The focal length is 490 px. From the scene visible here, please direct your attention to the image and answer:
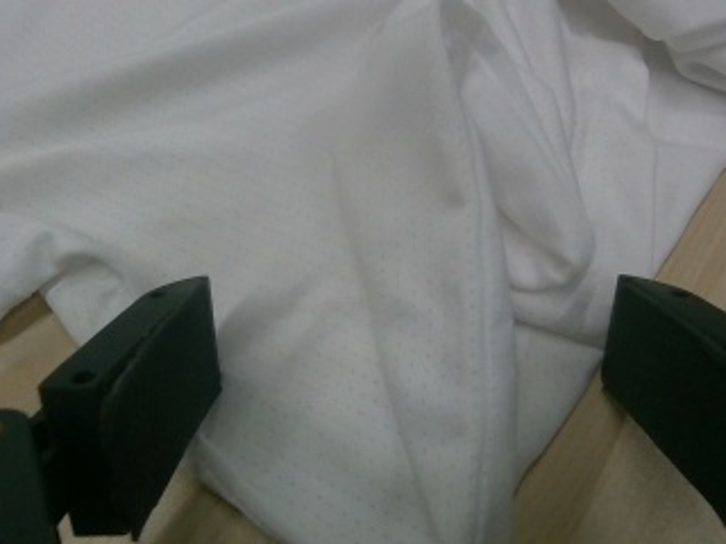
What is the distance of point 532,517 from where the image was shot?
0.264 feet

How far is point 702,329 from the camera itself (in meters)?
0.070

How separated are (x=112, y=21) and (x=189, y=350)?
13.3 centimetres

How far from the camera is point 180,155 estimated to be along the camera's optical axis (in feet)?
0.427

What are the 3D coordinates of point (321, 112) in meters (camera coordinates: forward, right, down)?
(0.139, -0.012, -0.045)

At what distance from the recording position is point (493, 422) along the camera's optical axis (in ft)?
0.257

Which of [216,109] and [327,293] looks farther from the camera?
[216,109]

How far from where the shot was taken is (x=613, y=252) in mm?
102

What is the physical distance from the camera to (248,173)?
0.419 ft

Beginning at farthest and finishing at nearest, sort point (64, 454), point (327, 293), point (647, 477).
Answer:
point (327, 293) → point (647, 477) → point (64, 454)

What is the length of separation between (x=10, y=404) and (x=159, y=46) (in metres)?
0.106

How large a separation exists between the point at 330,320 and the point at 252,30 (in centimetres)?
9.7

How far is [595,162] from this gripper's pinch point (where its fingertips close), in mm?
63

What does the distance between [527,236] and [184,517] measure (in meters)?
0.085

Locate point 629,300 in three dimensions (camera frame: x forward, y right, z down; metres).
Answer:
(0.083, 0.045, 0.005)

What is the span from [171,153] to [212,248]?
0.033 m

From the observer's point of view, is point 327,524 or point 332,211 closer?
point 327,524

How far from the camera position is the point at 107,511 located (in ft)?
0.204

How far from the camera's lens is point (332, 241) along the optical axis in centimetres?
11.8

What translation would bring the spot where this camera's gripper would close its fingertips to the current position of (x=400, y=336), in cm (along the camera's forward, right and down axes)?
(-2.5, -0.3, 0.4)

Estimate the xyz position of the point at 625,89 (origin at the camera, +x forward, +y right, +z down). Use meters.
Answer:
(0.142, 0.076, -0.053)

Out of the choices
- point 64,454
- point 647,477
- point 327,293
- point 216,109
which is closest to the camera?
point 64,454

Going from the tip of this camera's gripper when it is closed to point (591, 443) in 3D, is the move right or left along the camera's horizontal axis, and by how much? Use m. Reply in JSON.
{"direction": "right", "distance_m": 0.033}

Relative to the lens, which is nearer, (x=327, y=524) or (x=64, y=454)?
(x=64, y=454)

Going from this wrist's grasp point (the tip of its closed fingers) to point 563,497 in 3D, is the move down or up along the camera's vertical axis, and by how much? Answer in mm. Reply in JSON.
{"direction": "down", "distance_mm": 35}

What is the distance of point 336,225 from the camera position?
0.117 metres

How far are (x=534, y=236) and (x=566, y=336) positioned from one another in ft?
0.069
